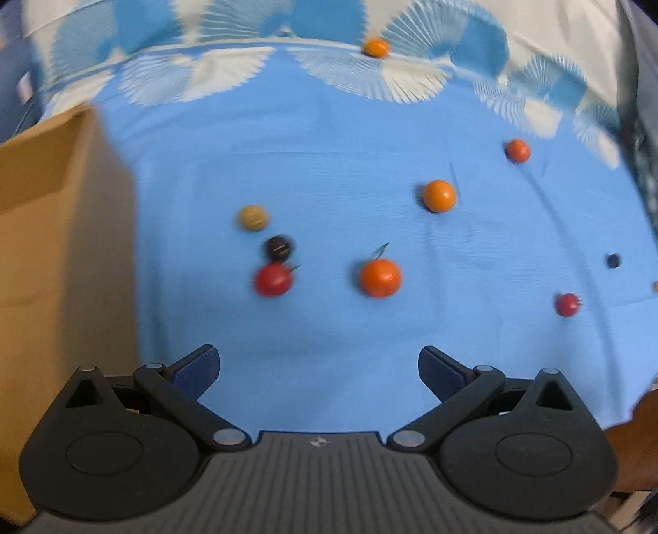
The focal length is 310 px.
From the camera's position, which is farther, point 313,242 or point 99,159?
point 313,242

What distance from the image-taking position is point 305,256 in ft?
0.950

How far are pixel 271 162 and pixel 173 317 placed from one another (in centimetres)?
19.2

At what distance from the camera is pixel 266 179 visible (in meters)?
0.312

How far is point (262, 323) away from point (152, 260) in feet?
0.422

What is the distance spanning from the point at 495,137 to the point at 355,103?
227 millimetres

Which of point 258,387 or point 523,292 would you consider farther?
point 523,292

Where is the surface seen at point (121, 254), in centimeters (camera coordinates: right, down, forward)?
(-18.1, -1.8, 23.5)

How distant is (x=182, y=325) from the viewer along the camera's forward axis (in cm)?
25.4

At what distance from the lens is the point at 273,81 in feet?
1.189

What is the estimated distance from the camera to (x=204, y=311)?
26.2 cm

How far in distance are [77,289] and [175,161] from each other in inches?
8.28

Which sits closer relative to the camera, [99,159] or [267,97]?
[99,159]

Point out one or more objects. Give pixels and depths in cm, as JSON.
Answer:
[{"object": "blue cloth", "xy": [329, 164], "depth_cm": 32.6}, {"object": "dark fruit", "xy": [279, 247], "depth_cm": 27.4}, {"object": "tan fruit", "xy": [252, 217], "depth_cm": 27.9}, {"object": "cardboard box", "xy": [61, 267], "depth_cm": 13.8}, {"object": "red fruit", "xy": [273, 279], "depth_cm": 26.1}, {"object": "orange fruit", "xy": [380, 277], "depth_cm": 26.4}]

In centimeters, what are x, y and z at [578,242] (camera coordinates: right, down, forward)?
(39.3, -4.8, 34.1)

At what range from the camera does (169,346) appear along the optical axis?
0.806 feet

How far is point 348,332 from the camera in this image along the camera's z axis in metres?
0.271

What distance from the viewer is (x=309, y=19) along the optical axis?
1.167 ft
